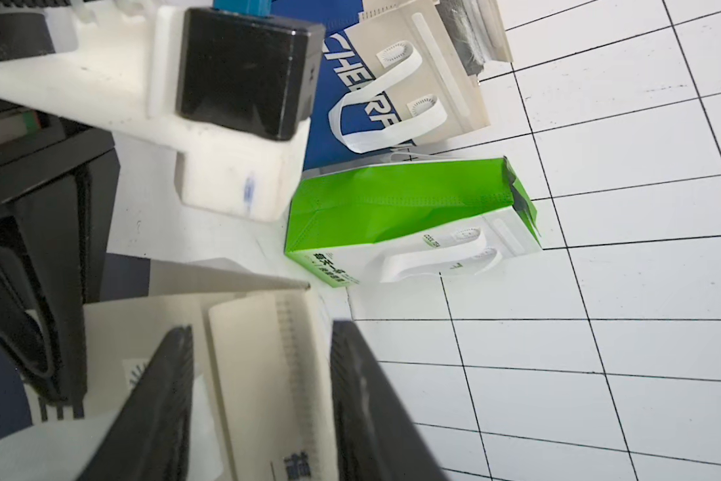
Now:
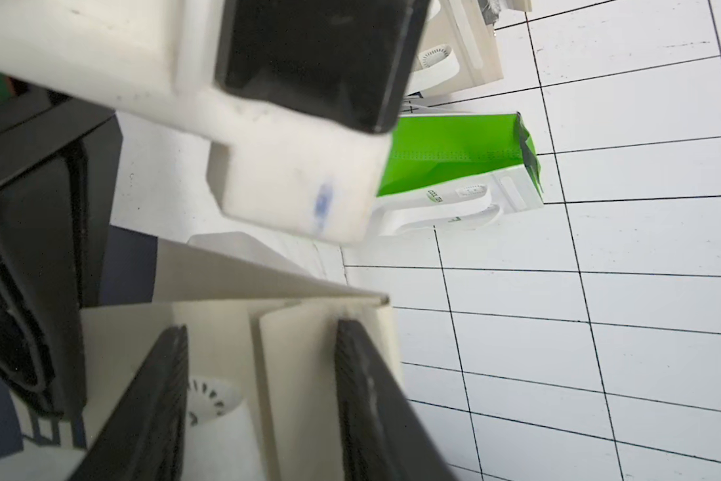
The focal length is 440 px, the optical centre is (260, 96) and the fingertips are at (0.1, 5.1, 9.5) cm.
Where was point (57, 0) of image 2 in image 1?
[71, 60]
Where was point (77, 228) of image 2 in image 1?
[83, 234]
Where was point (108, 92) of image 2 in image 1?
[103, 119]
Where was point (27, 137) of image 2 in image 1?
[49, 158]
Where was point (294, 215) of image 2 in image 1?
[230, 201]
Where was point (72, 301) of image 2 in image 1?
[77, 296]
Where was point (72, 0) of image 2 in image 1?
[82, 60]
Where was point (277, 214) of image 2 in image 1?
[219, 201]
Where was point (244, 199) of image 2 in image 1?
[195, 191]
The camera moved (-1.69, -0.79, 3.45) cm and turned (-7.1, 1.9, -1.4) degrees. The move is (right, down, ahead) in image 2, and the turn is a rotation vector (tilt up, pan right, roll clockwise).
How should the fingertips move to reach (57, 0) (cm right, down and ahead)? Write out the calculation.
In image 1: (71, 60)
Lens distortion: small
With the camera's turn undone = (71, 60) rotated by (7.1, -1.9, 1.4) degrees = (51, -2)
Disparity in x = 51 - 57 = -6 px, too small to triangulate
Depth ≈ 7.9 cm
Right of the camera = (x - centre x) · depth / focal length = (57 - 260) · 7.9 / 440 = -3.6 cm
Down from the camera = (y - centre y) · depth / focal length = (0 - 96) · 7.9 / 440 = -1.7 cm
Offset = (right, down, depth) - fingertips = (-3.6, -1.7, 7.9) - (0.1, 5.1, 9.5) = (-3.7, -6.8, -1.6) cm
Is that point where the fingertips would close? no
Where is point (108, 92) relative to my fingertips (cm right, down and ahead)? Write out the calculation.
In image 1: (103, 119)
Lens distortion: small, but non-square pixels can throw off triangulation
Depth ≈ 7.8 cm
Right of the camera = (x - centre x) · depth / focal length = (108 - 260) · 7.8 / 440 = -2.7 cm
Down from the camera = (y - centre y) · depth / focal length = (92 - 96) · 7.8 / 440 = -0.1 cm
Offset = (right, down, depth) - fingertips = (-2.7, -0.1, 7.8) - (0.1, 5.1, 9.5) = (-2.8, -5.2, -1.7) cm
Is that point where the fingertips would close? no
